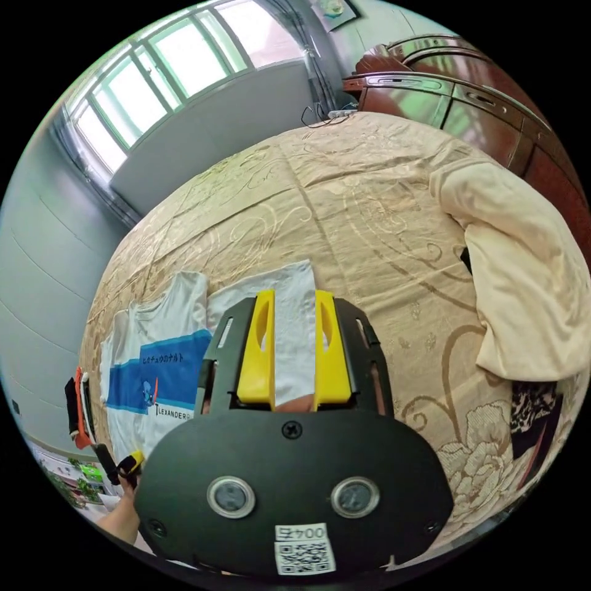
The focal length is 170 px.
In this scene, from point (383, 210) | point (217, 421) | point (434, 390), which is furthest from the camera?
point (383, 210)

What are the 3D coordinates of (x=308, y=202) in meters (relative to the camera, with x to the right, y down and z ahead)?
(0.028, -0.223, 0.357)

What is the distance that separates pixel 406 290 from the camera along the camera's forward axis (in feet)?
0.727

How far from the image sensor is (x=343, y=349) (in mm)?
78

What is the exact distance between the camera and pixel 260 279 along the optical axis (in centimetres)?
30.4

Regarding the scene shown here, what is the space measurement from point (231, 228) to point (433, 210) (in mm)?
469

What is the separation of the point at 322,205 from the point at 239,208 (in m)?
0.237

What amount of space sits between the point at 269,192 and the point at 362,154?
0.309 metres

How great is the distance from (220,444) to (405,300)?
25.6 cm

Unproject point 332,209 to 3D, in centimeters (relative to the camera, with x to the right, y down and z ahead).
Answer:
(7.6, -19.1, 32.7)

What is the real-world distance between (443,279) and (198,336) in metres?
0.432

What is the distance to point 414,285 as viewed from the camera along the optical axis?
220 millimetres

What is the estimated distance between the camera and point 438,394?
0.154m

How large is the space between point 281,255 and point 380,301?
0.639ft

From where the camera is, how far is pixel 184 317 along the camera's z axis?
1.063 feet

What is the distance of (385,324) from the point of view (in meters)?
0.214

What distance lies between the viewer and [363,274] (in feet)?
0.830

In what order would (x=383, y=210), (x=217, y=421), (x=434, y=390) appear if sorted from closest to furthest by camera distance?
1. (x=217, y=421)
2. (x=434, y=390)
3. (x=383, y=210)

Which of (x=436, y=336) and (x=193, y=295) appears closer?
(x=436, y=336)

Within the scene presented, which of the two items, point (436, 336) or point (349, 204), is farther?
point (349, 204)

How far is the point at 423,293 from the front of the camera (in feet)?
0.691

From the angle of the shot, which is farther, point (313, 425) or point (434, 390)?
point (434, 390)

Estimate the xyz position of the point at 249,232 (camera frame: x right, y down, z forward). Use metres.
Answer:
(-0.110, -0.157, 0.373)
